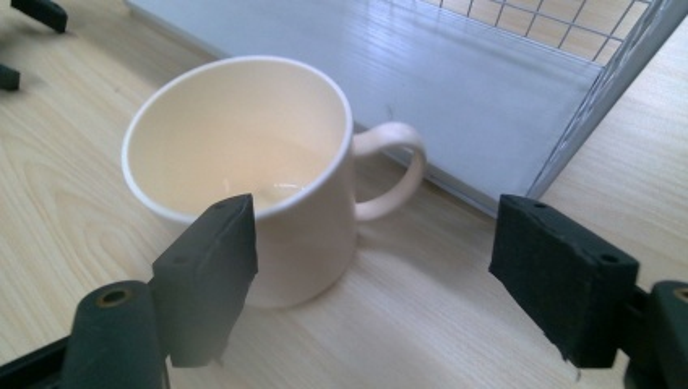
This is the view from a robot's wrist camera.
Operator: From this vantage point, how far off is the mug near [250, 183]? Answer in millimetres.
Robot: 208 mm from the camera.
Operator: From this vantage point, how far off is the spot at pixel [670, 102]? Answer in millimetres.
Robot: 252 mm from the camera.
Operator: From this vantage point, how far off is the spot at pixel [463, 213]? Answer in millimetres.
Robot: 207 mm from the camera.
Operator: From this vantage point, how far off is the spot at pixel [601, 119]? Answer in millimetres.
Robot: 127 mm from the camera.
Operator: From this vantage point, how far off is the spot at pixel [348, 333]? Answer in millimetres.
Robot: 173 mm from the camera.
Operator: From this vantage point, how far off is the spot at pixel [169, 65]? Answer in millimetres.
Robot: 297 mm from the camera.
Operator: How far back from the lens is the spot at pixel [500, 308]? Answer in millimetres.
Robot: The camera is 177 mm from the spot at pixel [500, 308].
